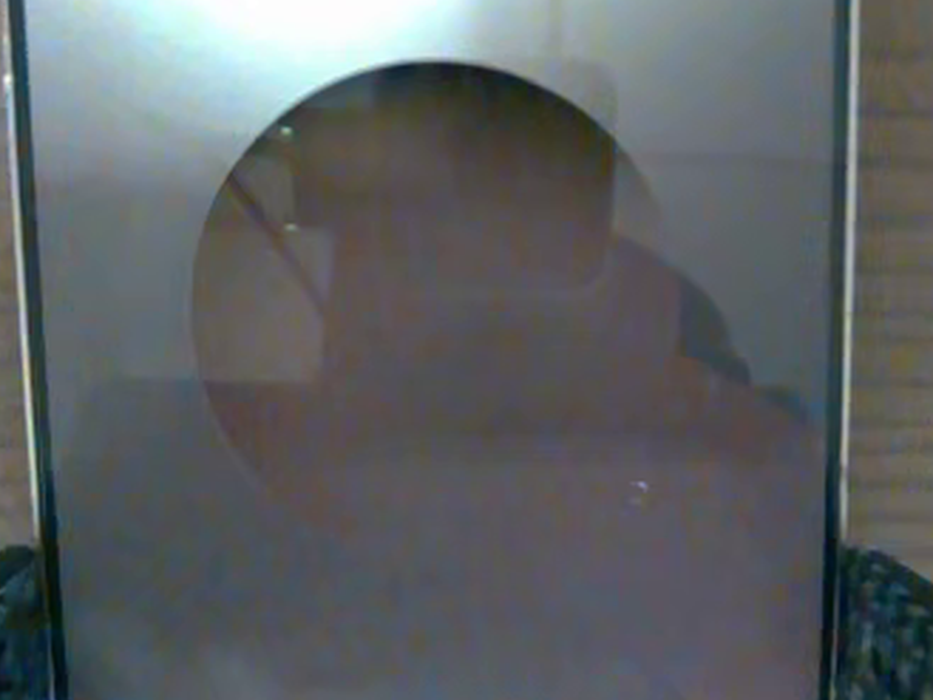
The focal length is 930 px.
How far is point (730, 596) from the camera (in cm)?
8.9
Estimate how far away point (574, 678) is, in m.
0.090
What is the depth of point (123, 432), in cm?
8.6
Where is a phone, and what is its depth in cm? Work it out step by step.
Position in the image: (432, 4)
Opposite edges: (21, 277), (849, 277)
Size in the image = 849 - 21 = 828 px
Actual size ≈ 7.7 cm
Distance from the camera = focal length * actual size / size in the image = 930 * 7.7 / 828 = 8.6 cm
